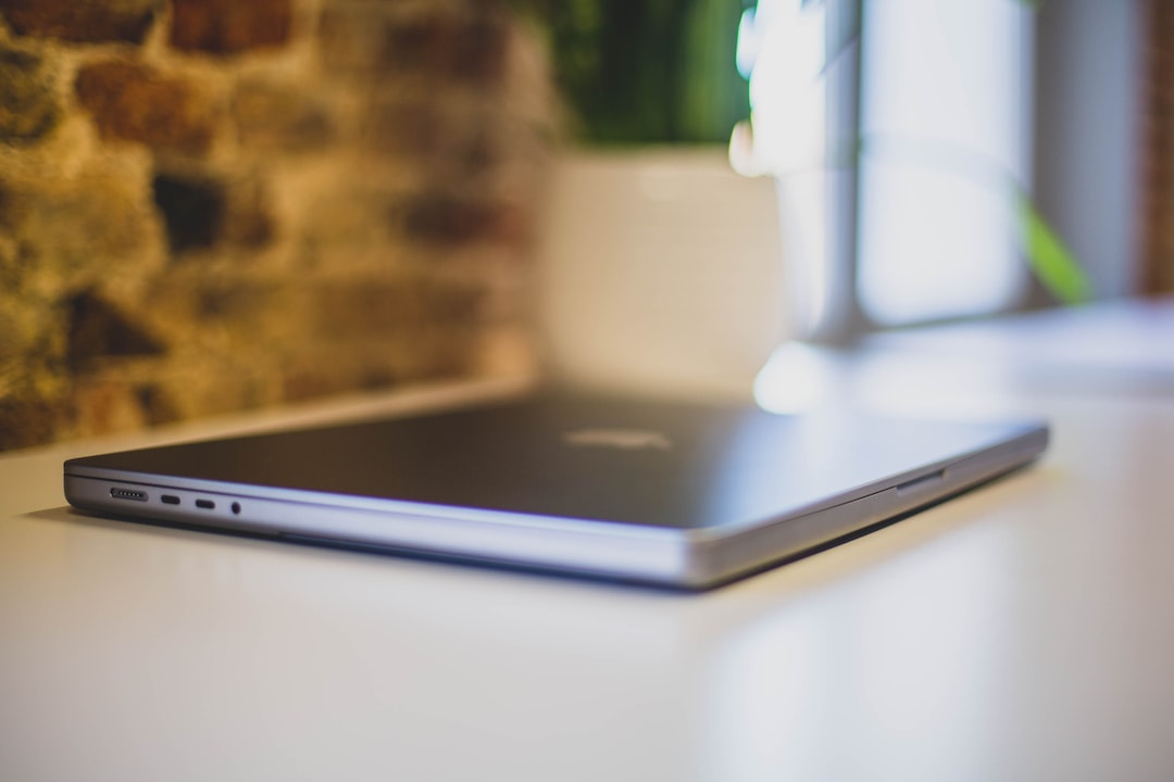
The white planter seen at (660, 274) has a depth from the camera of 4 feet.
